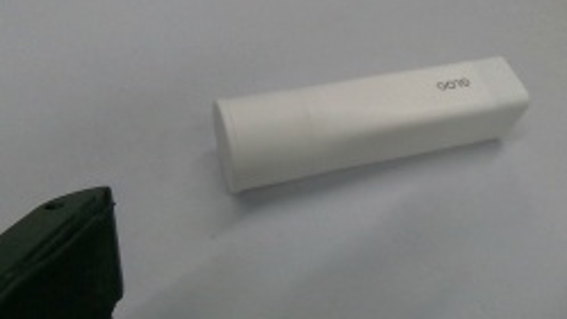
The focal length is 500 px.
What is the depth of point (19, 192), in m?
0.13
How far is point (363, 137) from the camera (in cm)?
13.4
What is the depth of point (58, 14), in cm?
17.0
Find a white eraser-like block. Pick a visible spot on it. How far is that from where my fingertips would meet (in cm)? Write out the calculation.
Where the fingertips would meet: at (343, 206), depth ~ 11.4 cm
White eraser-like block: at (294, 133), depth ~ 12.8 cm
Forward = object depth - fingertip depth = 12.8 - 11.4 = 1.4 cm
Right of the fingertips ~ -1.1 cm
Down from the fingertips ~ -1.8 cm
Distance = sqrt(forward**2 + right**2 + down**2) = sqrt(1.4**2 + (-1.1)**2 + (-1.8)**2) = 2.5 cm
